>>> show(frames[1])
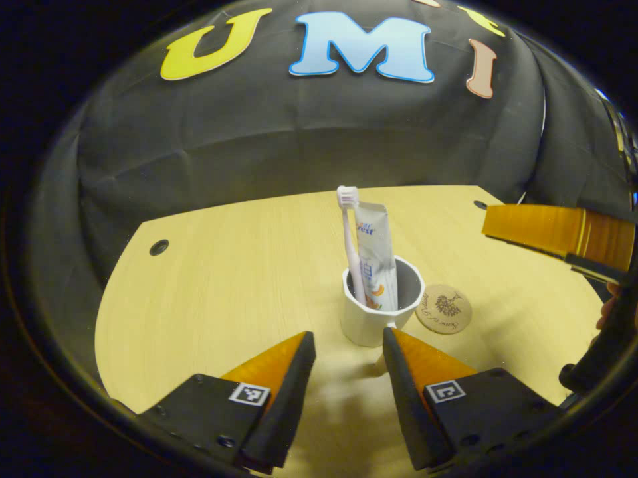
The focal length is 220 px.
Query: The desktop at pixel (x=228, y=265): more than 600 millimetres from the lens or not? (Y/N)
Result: N
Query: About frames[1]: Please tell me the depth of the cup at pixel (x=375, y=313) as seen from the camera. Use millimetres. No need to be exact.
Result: 158 millimetres
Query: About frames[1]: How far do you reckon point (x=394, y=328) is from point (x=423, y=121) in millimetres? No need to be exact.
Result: 587 millimetres
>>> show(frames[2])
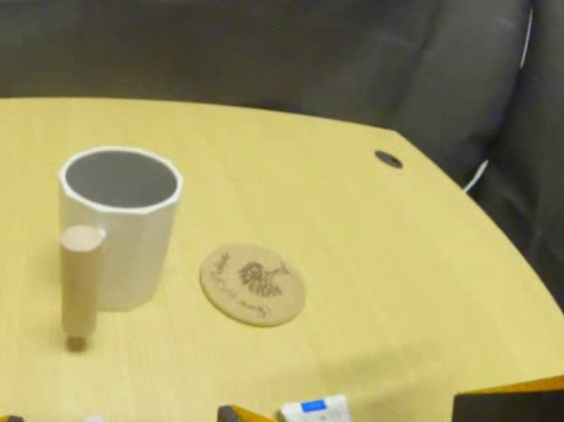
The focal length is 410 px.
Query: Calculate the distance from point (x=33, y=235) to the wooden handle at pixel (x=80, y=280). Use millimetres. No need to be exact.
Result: 145 millimetres
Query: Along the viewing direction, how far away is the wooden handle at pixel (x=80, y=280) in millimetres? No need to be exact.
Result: 177 millimetres
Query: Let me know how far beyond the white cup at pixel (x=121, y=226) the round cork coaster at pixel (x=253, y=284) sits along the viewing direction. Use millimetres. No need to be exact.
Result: 111 millimetres
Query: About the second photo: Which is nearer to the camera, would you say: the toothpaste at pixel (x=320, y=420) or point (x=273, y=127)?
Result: the toothpaste at pixel (x=320, y=420)
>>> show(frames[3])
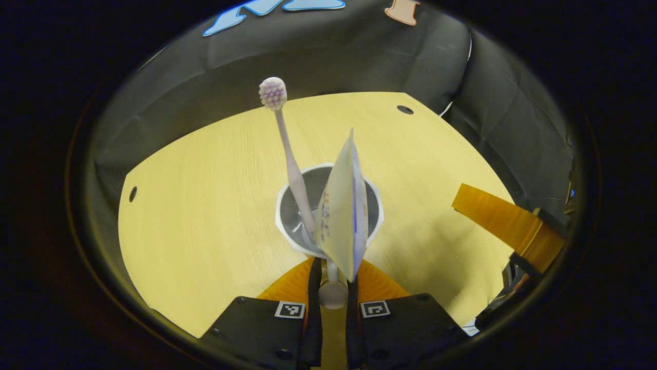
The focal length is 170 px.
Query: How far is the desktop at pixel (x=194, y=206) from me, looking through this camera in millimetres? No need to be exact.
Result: 203 millimetres
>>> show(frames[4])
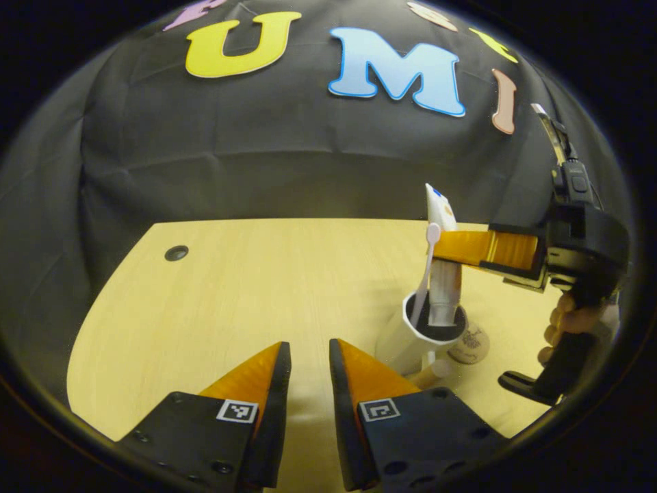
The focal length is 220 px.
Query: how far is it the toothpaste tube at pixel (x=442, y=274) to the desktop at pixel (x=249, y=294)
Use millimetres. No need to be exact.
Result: 258 millimetres
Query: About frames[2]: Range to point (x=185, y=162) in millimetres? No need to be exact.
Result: 451 millimetres
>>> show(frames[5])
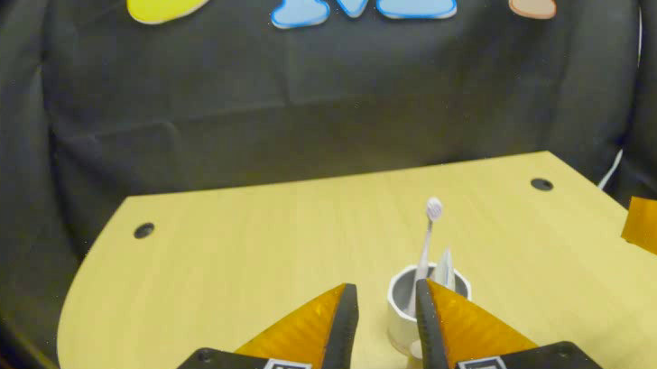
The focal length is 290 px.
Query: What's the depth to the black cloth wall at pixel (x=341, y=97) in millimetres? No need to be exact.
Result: 545 millimetres
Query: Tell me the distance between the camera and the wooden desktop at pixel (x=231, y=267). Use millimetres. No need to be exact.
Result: 399 millimetres
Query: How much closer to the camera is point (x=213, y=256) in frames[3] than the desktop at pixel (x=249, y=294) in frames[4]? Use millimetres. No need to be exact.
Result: 130 millimetres
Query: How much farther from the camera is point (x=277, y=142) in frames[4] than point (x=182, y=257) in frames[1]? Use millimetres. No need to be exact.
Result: 110 millimetres
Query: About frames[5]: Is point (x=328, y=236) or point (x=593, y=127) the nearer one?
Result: point (x=328, y=236)
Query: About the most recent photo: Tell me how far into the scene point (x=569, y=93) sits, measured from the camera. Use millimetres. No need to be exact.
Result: 481 millimetres
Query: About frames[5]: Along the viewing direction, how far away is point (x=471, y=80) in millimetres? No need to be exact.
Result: 511 millimetres
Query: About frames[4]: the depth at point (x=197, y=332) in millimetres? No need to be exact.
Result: 224 millimetres
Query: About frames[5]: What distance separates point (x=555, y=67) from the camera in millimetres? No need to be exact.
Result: 457 millimetres
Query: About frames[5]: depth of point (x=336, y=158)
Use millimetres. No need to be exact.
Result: 607 millimetres
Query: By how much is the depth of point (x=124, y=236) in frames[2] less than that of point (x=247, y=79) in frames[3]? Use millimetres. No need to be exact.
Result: 75 millimetres
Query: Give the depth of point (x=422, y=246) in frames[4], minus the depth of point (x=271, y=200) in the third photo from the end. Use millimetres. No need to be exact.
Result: 246 millimetres
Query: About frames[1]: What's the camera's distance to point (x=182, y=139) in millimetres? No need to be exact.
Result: 408 millimetres
